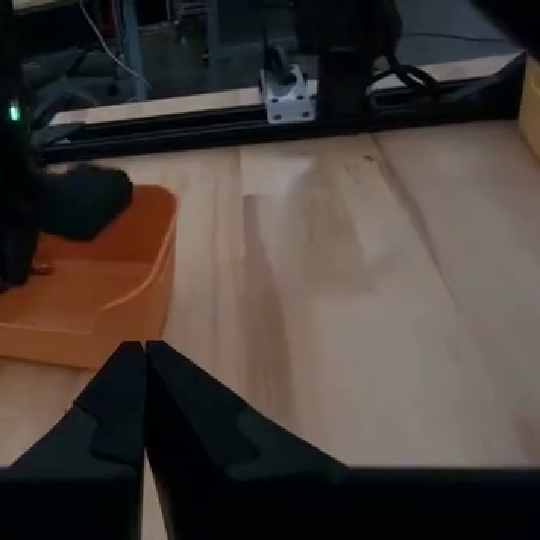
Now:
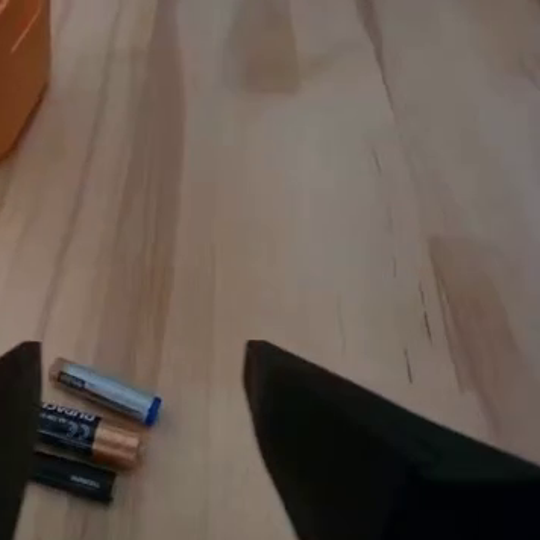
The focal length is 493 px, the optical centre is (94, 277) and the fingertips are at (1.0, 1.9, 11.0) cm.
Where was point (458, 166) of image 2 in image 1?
[524, 348]
